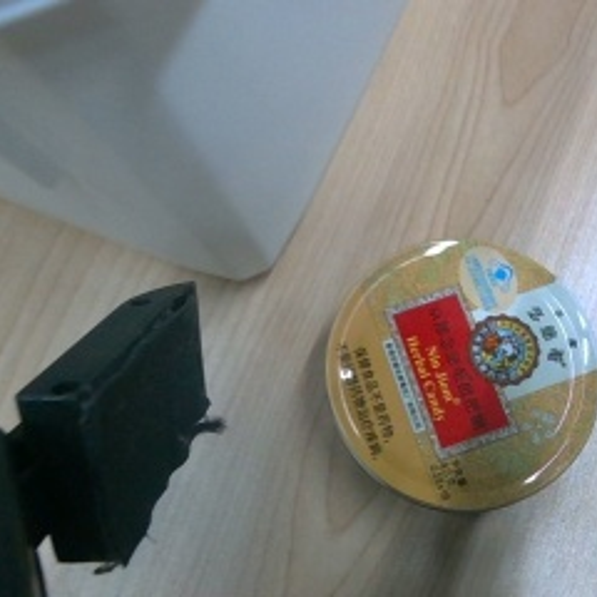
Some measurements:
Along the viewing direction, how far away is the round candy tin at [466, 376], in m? 0.135 m.
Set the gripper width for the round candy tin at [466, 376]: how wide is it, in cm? 6.7 cm.
